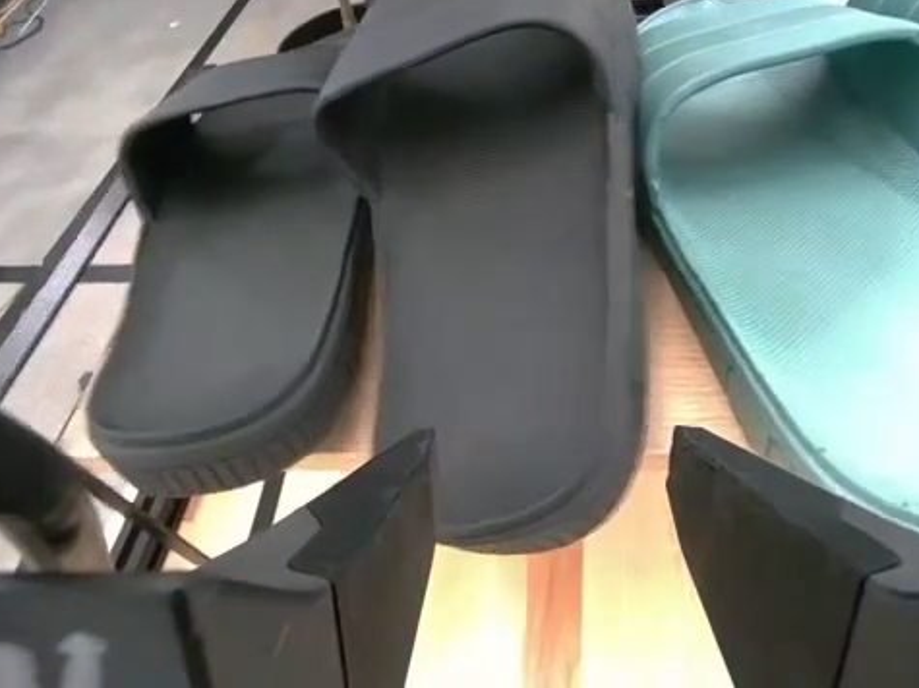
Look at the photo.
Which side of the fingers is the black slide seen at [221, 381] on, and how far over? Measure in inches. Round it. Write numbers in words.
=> Left by four inches
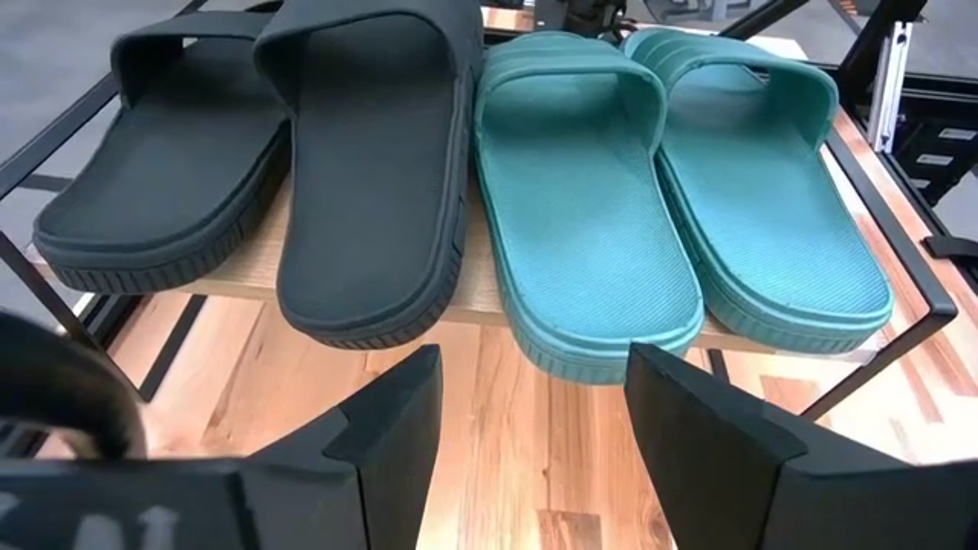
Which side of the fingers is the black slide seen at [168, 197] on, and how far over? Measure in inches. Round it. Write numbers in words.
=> Left by six inches
